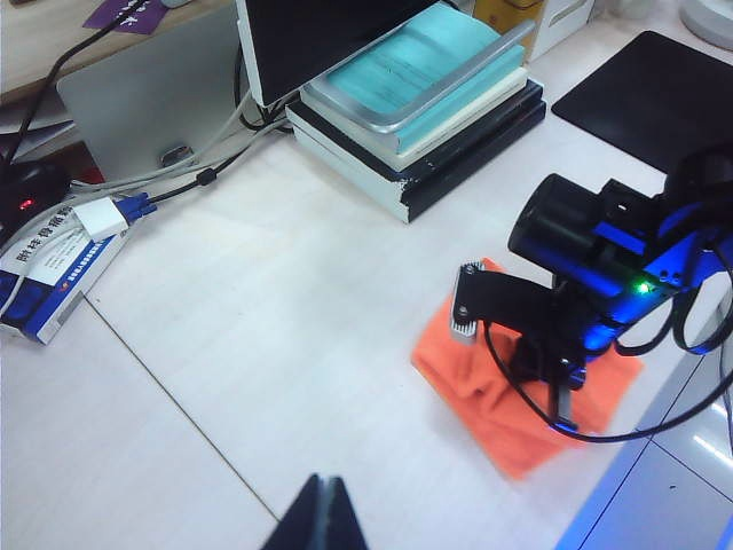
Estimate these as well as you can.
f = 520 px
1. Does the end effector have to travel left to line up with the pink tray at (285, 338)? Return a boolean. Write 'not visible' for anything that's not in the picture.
not visible
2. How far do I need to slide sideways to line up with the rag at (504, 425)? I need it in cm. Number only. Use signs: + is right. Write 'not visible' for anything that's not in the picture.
+12.5
